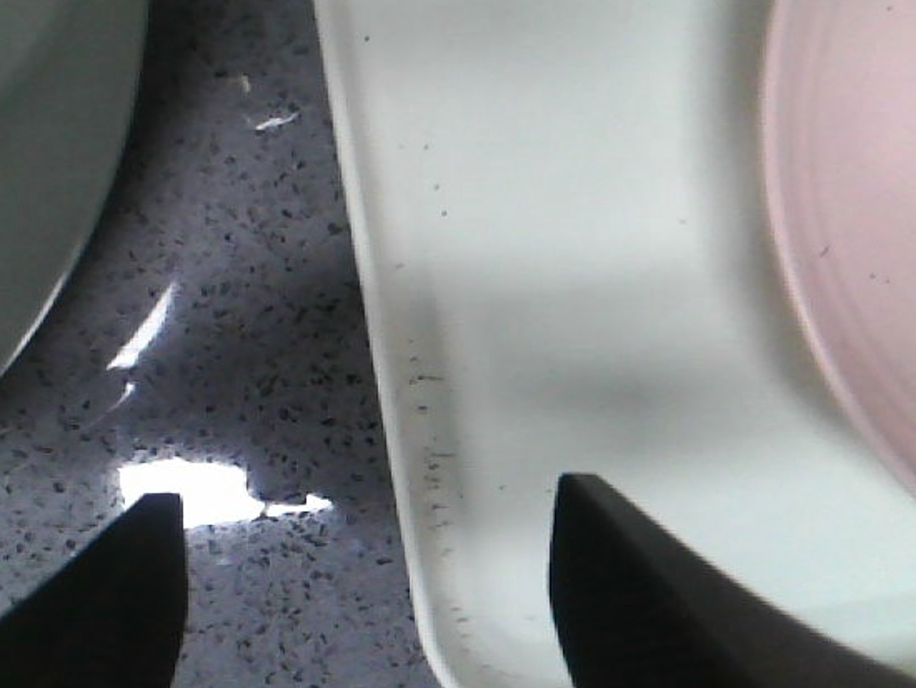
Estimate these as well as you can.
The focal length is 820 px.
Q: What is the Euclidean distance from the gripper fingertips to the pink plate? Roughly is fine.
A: About 14 cm.
